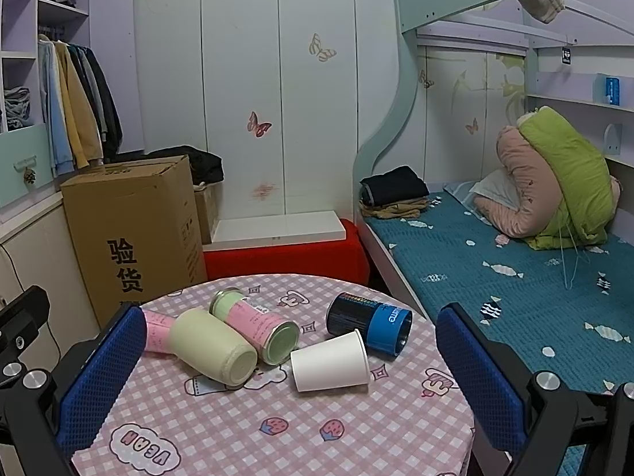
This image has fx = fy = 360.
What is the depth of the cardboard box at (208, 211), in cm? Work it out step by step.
True span: about 28.1 cm
Endpoints: (208, 184), (208, 244)
Apparent span = 244 - 184 = 60 px
Depth = focal length * true span / apparent span = 360 * 28.1 / 60 = 168.6 cm
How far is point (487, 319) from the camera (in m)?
0.881
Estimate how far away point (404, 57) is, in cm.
168.6
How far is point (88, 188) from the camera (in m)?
1.100
